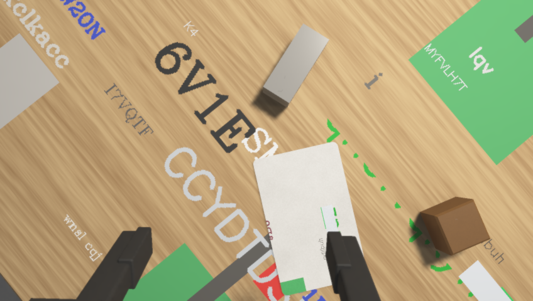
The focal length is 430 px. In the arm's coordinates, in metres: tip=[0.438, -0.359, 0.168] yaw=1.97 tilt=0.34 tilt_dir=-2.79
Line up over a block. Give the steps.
Block: pixel (295, 65)
Spot straight below the gripper: (246, 216)
Offset right in the picture ≈ 0.027 m
Offset up in the picture ≈ 0.090 m
Picture right, in the arm's axes = (cos(yaw), sin(yaw)) = (cos(1.97), sin(1.97)) = (-0.389, 0.921)
Picture up, in the arm's axes = (-sin(yaw), cos(yaw)) = (-0.921, -0.389)
Move = offset right · picture right + offset up · picture up = 0.027 · (-0.389, 0.921) + 0.090 · (-0.921, -0.389) = (-0.093, -0.010) m
Target = tip + move = (0.438, -0.359) + (-0.093, -0.010) = (0.345, -0.369) m
Length of the move = √((-0.093)² + (-0.010)²) = 0.094 m
Lined up before the move (within 0.02 m)? 0.094 ≥ 0.02, so no
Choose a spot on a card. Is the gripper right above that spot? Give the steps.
Card: pixel (304, 212)
Spot straight below the gripper: (246, 216)
Offset right in the picture ≈ 0.036 m
Offset up in the picture ≈ 0.003 m
Picture right, in the arm's axes = (cos(yaw), sin(yaw)) = (cos(1.97), sin(1.97)) = (-0.389, 0.921)
Picture up, in the arm's axes = (-sin(yaw), cos(yaw)) = (-0.921, -0.389)
Move = offset right · picture right + offset up · picture up = 0.036 · (-0.389, 0.921) + 0.003 · (-0.921, -0.389) = (-0.017, 0.032) m
Target = tip + move = (0.438, -0.359) + (-0.017, 0.032) = (0.421, -0.327) m
Length of the move = √((-0.017)² + 0.032²) = 0.036 m
Lined up (within 0.02 m)? 0.036 ≥ 0.02, so no
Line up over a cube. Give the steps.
Cube: pixel (455, 225)
Spot straight below the gripper: (246, 216)
Offset right in the picture ≈ 0.120 m
Offset up in the picture ≈ 0.001 m
Picture right, in the arm's axes = (cos(yaw), sin(yaw)) = (cos(1.97), sin(1.97)) = (-0.389, 0.921)
Picture up, in the arm's axes = (-sin(yaw), cos(yaw)) = (-0.921, -0.389)
Move = offset right · picture right + offset up · picture up = 0.120 · (-0.389, 0.921) + 0.001 · (-0.921, -0.389) = (-0.048, 0.110) m
Target = tip + move = (0.438, -0.359) + (-0.048, 0.110) = (0.390, -0.249) m
Length of the move = √((-0.048)² + 0.110²) = 0.120 m
Lined up before the move (within 0.02 m)? 0.120 ≥ 0.02, so no
